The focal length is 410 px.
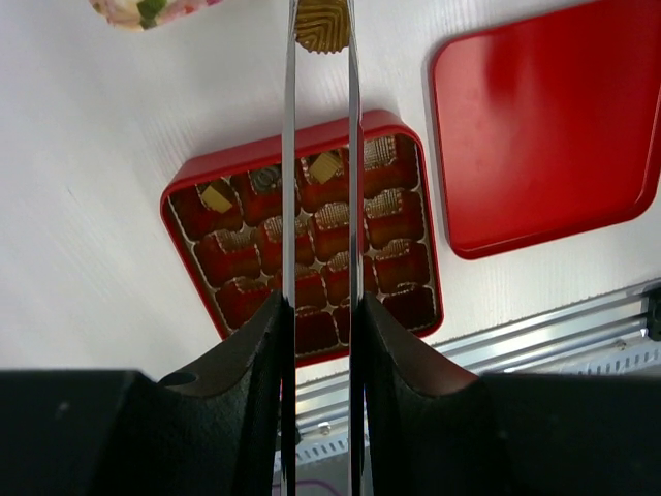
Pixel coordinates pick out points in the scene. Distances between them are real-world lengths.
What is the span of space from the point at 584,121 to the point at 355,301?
299mm

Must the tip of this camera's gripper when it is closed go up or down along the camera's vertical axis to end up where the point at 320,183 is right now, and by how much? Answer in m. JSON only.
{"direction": "up", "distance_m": 0.067}

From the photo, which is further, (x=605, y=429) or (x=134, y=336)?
(x=134, y=336)

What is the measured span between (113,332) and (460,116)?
1.209 ft

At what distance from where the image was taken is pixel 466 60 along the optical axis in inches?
11.59

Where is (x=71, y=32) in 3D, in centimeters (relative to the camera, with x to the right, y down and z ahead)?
(-17.2, -14.4, 26.6)

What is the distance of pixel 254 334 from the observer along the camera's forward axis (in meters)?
0.100

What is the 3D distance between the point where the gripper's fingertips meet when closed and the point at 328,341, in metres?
0.213

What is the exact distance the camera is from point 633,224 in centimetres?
37.9

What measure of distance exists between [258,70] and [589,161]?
0.282m

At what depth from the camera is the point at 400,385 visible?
2.64 inches

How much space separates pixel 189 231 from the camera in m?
0.293

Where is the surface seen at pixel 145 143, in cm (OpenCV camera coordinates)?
(-14.1, -8.1, 30.5)

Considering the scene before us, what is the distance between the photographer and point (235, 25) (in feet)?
0.893

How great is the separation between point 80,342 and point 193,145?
0.770ft

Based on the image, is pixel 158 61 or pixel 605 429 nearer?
pixel 605 429

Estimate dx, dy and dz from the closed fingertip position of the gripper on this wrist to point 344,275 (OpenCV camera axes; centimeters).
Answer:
(1.4, 0.2, 17.9)

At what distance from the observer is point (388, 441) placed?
71mm

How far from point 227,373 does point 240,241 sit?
24.1 cm

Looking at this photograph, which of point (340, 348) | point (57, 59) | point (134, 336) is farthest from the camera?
point (134, 336)

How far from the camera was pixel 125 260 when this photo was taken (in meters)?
0.351

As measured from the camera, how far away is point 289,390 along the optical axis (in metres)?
0.124

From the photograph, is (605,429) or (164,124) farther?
(164,124)

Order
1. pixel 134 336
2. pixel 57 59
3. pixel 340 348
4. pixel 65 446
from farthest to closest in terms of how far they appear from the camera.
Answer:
pixel 134 336
pixel 340 348
pixel 57 59
pixel 65 446

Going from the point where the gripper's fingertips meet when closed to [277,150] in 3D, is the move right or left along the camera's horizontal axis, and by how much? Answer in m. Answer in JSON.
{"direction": "left", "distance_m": 0.033}

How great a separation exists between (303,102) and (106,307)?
0.259 meters

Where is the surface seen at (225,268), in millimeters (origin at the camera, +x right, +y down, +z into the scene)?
(-82, 14, 315)
